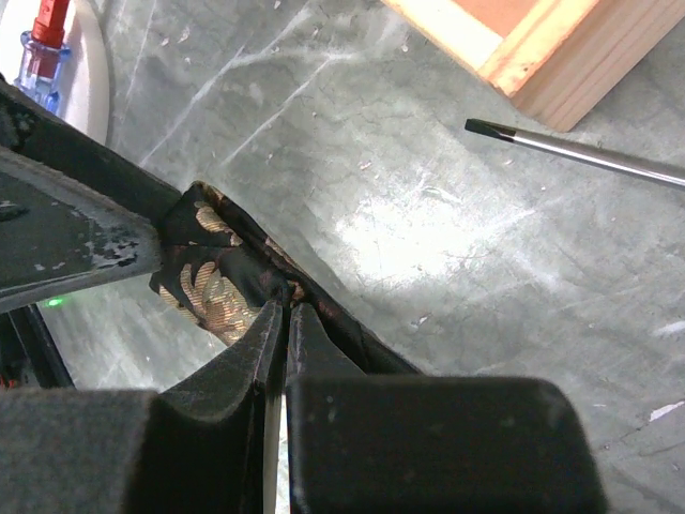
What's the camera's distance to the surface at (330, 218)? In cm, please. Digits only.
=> 14.9
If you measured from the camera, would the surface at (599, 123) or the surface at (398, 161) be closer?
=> surface at (599, 123)
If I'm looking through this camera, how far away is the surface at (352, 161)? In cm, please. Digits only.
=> 14.2
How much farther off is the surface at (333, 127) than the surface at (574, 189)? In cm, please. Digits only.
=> 3.5
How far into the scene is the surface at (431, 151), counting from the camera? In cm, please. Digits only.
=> 12.8
